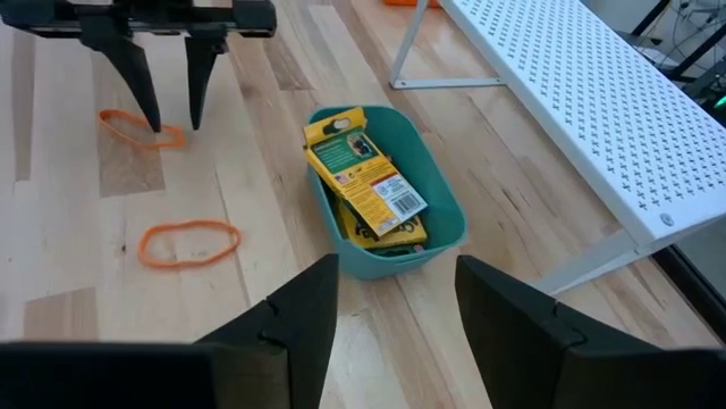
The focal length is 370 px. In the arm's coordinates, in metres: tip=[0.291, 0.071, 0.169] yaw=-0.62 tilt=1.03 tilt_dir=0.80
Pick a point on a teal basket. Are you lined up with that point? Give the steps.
Teal basket: at (391, 131)
Spot straight below the gripper: (310, 393)
Gap right in the image ≈ 0.052 m
Gap up in the image ≈ 0.228 m
Image right, in the arm's axes = (cos(yaw), sin(yaw)) = (cos(-0.62), sin(-0.62)) = (0.814, -0.581)
Image up, in the arm's axes = (-sin(yaw), cos(yaw)) = (0.581, 0.814)
Move = gap right * image right + gap up * image up = 0.052 * (0.814, -0.581) + 0.228 * (0.581, 0.814) = (0.175, 0.155) m
Goal = tip + move = (0.291, 0.071) + (0.175, 0.155) = (0.466, 0.226) m
Distance to move = sqrt(0.175^2 + 0.155^2) = 0.234 m
Lined up (within 0.02 m)? 0.234 >= 0.02, so no
